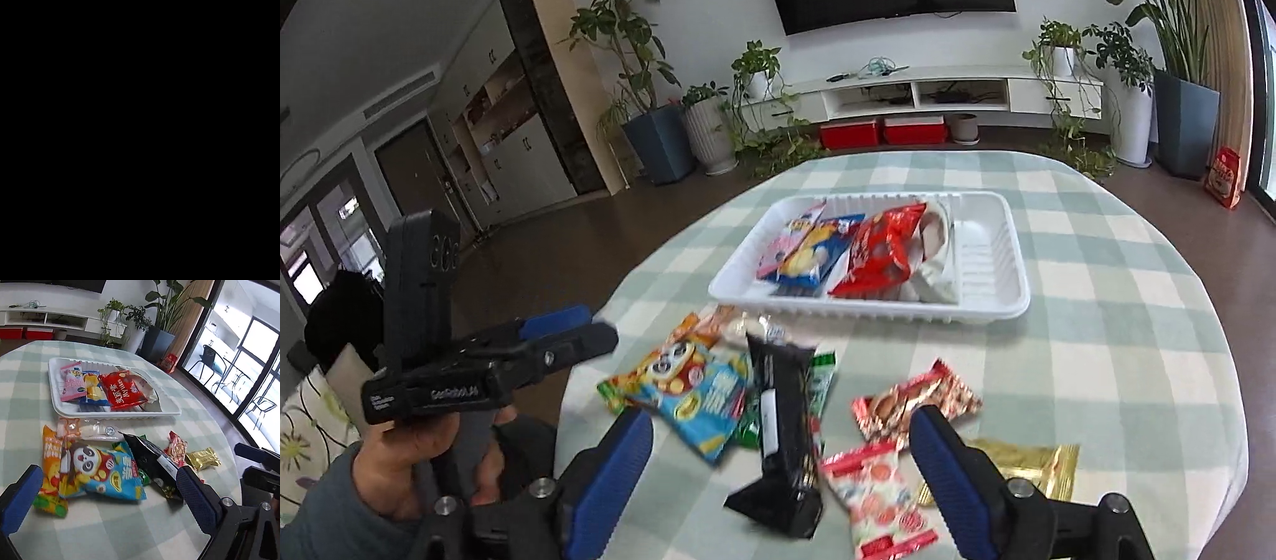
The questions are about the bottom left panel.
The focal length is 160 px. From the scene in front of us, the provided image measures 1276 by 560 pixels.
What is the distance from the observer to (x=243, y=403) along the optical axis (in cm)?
208.4

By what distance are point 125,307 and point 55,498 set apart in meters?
2.90

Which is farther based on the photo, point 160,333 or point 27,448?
point 160,333

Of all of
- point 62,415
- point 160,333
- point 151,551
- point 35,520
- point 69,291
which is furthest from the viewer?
point 160,333

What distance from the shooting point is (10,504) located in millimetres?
50

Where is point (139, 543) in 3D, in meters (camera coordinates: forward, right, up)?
(0.155, 0.007, -0.148)

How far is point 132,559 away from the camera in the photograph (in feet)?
0.45

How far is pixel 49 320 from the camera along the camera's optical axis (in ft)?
5.67

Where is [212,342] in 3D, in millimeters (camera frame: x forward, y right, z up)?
(2829, 1538, 1539)

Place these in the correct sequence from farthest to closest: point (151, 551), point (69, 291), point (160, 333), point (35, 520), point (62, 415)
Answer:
point (160, 333) > point (69, 291) > point (62, 415) > point (151, 551) > point (35, 520)

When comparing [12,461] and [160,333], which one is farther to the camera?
[160,333]

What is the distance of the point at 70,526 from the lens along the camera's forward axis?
13.8cm

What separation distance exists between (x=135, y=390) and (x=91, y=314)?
2436mm

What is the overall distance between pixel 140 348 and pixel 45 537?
2.95 m

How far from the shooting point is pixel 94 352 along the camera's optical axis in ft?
1.73

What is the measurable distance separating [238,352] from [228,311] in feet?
2.83

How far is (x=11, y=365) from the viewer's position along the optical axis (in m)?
0.29

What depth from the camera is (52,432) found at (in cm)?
21.1

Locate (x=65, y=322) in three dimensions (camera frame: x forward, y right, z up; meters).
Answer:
(1.879, -1.018, 1.443)

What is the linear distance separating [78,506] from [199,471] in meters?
0.24

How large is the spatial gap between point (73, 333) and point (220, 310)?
9.568 ft

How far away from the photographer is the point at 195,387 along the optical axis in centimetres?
281.0
